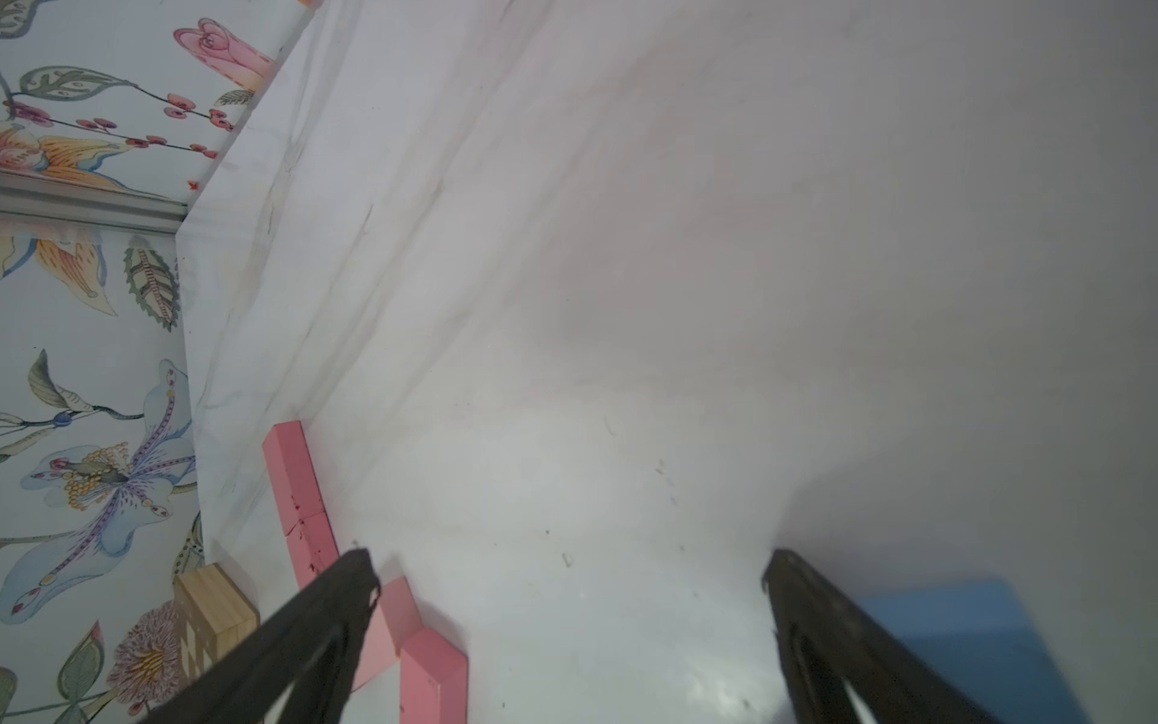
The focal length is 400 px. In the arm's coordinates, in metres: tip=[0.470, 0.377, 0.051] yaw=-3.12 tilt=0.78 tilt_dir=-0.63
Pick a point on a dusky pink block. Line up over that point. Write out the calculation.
Dusky pink block: pixel (432, 697)
Going straight down, the gripper lands at: (639, 524)
Gap right in the image ≈ -0.082 m
Gap up in the image ≈ -0.082 m
Image right, in the arm's axes = (cos(yaw), sin(yaw)) = (cos(-3.12), sin(-3.12)) = (-1.000, -0.022)
Image up, in the arm's axes = (-sin(yaw), cos(yaw)) = (0.022, -1.000)
Move = gap right × image right + gap up × image up = -0.082 × (-1.000, -0.022) + (-0.082) × (0.022, -1.000) = (0.080, 0.084) m
Target = tip + move = (0.470, 0.377) + (0.080, 0.084) = (0.550, 0.461) m
Length of the move = √(0.080² + 0.084²) = 0.116 m
Lined up to begin with (within 0.02 m)? 0.116 ≥ 0.02, so no
